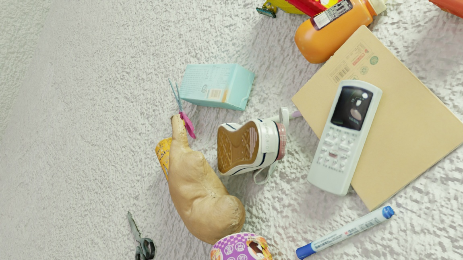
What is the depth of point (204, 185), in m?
0.565
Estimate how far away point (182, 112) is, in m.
0.755
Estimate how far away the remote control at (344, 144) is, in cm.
48.1
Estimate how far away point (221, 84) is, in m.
0.696
